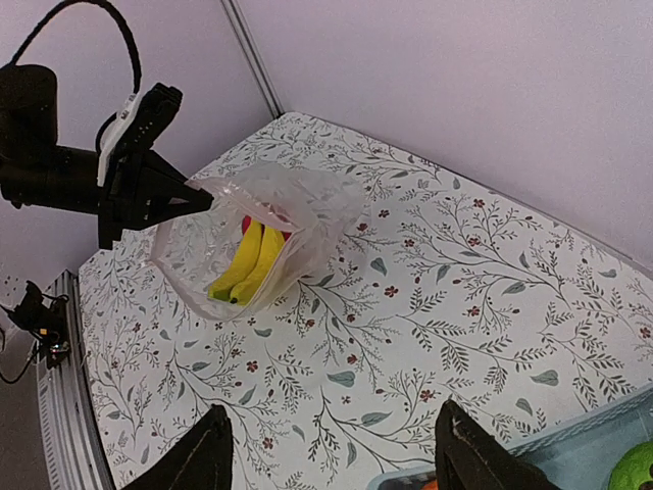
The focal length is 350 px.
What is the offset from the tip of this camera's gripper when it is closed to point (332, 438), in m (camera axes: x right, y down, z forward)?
(0.003, 0.154, 0.235)

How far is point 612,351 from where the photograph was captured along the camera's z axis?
0.279 meters

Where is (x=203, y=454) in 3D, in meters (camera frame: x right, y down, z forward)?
(-0.030, 0.051, 0.070)

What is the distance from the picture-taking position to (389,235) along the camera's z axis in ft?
1.624

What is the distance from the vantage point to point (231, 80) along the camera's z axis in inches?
32.34

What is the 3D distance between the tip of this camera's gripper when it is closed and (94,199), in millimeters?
269

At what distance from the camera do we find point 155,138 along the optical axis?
23.0 cm

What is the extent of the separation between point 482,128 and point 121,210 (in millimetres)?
459

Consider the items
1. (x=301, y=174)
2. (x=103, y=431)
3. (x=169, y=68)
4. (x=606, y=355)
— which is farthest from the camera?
(x=169, y=68)

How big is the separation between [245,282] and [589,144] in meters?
0.460

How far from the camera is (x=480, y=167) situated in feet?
1.658

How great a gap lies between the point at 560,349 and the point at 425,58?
421 millimetres

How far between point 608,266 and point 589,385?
0.533 ft

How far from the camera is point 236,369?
420 millimetres

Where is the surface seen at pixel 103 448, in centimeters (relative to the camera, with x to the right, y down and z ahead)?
(-33.2, 30.5, 37.8)

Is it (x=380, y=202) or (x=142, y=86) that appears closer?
(x=380, y=202)

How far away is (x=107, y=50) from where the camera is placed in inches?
23.24

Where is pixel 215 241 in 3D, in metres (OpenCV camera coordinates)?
(-0.202, -0.002, 0.605)

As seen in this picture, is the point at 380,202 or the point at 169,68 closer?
the point at 380,202

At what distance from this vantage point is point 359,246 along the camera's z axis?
49.7cm

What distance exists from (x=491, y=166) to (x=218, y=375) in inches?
19.36

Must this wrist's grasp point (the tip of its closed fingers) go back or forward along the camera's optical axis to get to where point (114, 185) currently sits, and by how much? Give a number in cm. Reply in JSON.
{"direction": "forward", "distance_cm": 14.7}

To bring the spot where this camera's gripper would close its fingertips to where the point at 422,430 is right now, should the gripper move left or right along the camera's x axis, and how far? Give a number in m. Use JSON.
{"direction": "right", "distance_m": 0.094}

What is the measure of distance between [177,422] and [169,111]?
0.379 meters

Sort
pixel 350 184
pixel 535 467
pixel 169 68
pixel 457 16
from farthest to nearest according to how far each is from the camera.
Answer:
pixel 169 68, pixel 350 184, pixel 457 16, pixel 535 467

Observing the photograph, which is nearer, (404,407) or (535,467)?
(535,467)

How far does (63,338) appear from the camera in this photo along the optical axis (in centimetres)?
55.6
